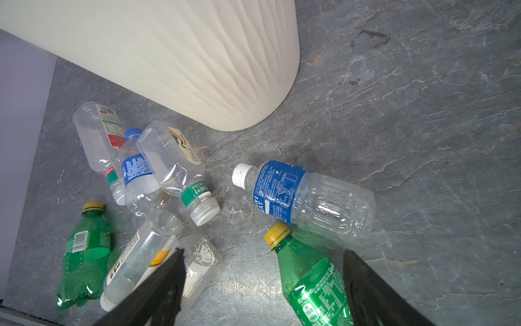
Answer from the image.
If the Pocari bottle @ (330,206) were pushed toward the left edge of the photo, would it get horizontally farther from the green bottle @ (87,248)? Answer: no
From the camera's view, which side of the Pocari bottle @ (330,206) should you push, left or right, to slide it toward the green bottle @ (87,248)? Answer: right
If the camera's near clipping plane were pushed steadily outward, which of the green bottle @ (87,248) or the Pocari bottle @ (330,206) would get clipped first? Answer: the Pocari bottle
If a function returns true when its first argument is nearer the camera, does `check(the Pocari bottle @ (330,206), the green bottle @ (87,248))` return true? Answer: yes
